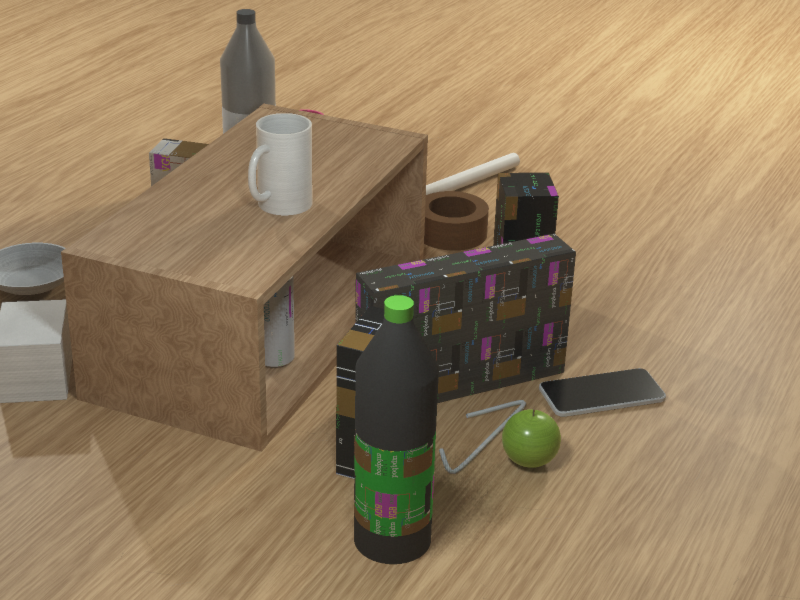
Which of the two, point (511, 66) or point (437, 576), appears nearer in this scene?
point (437, 576)

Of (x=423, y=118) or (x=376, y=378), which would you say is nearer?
(x=376, y=378)

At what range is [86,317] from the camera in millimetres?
1738

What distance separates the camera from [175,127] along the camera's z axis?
8.485 ft

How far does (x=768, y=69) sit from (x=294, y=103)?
1007mm

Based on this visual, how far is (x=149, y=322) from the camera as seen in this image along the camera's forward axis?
1700 millimetres

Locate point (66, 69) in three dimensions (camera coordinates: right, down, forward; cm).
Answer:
(-67.5, -46.7, 282.7)

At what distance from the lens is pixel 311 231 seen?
1768mm

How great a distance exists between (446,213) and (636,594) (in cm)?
89.8

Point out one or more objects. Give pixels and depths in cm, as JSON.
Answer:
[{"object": "bowl", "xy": [30, 268], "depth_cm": 210.1}]

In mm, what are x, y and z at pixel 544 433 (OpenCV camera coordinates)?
(173, 160, 1675)

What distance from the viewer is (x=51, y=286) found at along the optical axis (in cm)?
202.0

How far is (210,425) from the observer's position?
1739mm

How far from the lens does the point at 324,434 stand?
1.760 m

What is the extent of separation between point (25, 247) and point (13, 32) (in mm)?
1061

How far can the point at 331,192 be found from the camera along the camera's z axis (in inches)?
73.50

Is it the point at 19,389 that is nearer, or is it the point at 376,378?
the point at 376,378

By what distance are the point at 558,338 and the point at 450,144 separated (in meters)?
0.775
